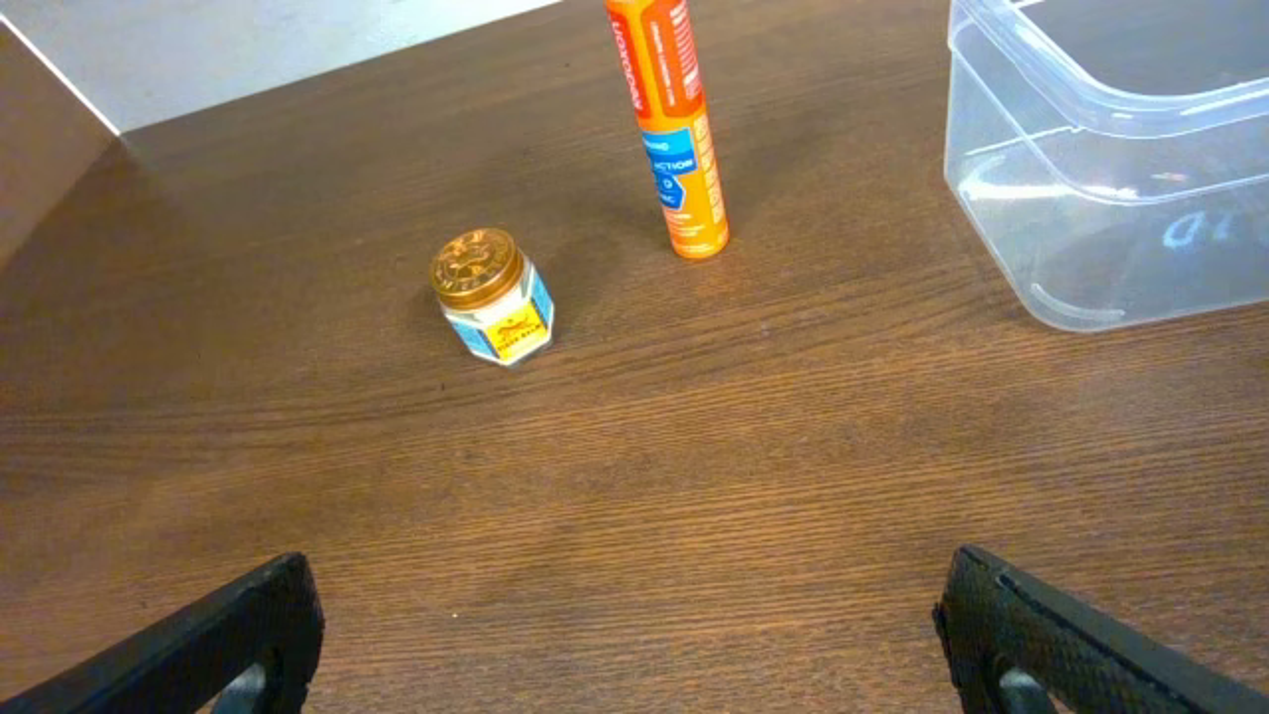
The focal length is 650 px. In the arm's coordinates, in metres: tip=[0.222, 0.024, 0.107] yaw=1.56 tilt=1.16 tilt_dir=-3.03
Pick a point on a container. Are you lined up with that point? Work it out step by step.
Container: at (702, 219)
Where the gripper would land if it went straight down: below the image
Offset right in the image ≈ 0.006 m
Offset up in the image ≈ 0.198 m
Image right, in the arm's axes = (cos(yaw), sin(yaw)) = (cos(1.56), sin(1.56)) = (0.011, 1.000)
Image up, in the arm's axes = (-sin(yaw), cos(yaw)) = (-1.000, 0.011)
Move = offset right × image right + offset up × image up = 0.006 × (0.011, 1.000) + 0.198 × (-1.000, 0.011) = (-0.198, 0.008) m
Goal = tip + move = (0.222, 0.024) + (-0.198, 0.008) = (0.024, 0.032) m
Length of the move = √((-0.198)² + 0.008²) = 0.198 m
Lined up (within 0.02 m)? 0.198 ≥ 0.02, so no
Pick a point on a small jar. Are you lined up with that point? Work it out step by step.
Small jar: at (486, 280)
Where the gripper would land if it went straight down: below the image
Offset right in the image ≈ -0.082 m
Offset up in the image ≈ 0.155 m
Image right, in the arm's axes = (cos(yaw), sin(yaw)) = (cos(1.56), sin(1.56)) = (0.011, 1.000)
Image up, in the arm's axes = (-sin(yaw), cos(yaw)) = (-1.000, 0.011)
Move = offset right × image right + offset up × image up = -0.082 × (0.011, 1.000) + 0.155 × (-1.000, 0.011) = (-0.156, -0.080) m
Goal = tip + move = (0.222, 0.024) + (-0.156, -0.080) = (0.066, -0.056) m
Length of the move = √((-0.156)² + (-0.080)²) = 0.175 m
Lined up (within 0.02 m)? 0.175 ≥ 0.02, so no
